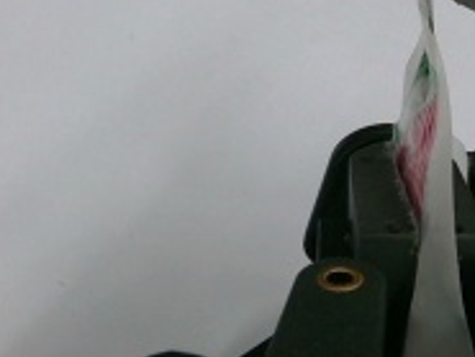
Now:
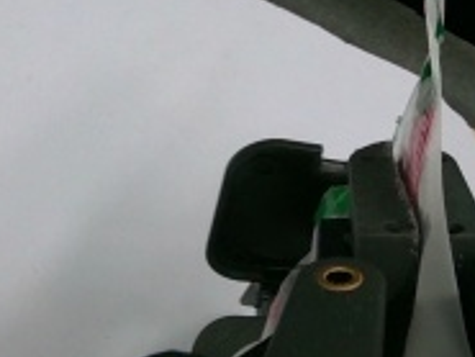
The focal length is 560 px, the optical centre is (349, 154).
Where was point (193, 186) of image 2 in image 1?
[291, 155]
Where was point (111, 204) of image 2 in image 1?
[208, 170]
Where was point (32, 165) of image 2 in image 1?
[132, 126]
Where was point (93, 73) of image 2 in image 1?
[194, 32]
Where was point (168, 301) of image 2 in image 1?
[261, 276]
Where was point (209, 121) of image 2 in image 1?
[309, 87]
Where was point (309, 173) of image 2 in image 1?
hidden
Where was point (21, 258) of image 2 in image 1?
[120, 221]
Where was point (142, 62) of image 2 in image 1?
[243, 22]
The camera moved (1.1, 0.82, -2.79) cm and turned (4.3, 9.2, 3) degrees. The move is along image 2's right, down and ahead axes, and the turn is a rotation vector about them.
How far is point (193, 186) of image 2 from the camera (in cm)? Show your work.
Match in image 1: (291, 155)
Lens distortion: small
Without the rotation = (291, 155) rotated by (-4.3, -9.2, -3) degrees = (199, 203)
Disparity in y = 203 - 186 = 17 px
Pixels from centre = 203 - 154 = 49 px
Depth = (focal length × move down - pixels from centre × move ahead) / disparity = (560 × 0.82 - 49 × (-2.79)) / 17 = (459.2 - (-136.71)) / 17 = 595.91 / 17 = 35.1 cm
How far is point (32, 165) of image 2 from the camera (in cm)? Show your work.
Match in image 1: (132, 126)
Lens distortion: small
Without the rotation = (132, 126) rotated by (-4.3, -9.2, -3) degrees = (21, 182)
Disparity in y = 182 - 165 = 17 px
Pixels from centre = 182 - 154 = 28 px
Depth = (focal length × move down - pixels from centre × move ahead) / disparity = (560 × 0.82 - 28 × (-2.79)) / 17 = (459.2 - (-78.12)) / 17 = 537.32 / 17 = 31.6 cm
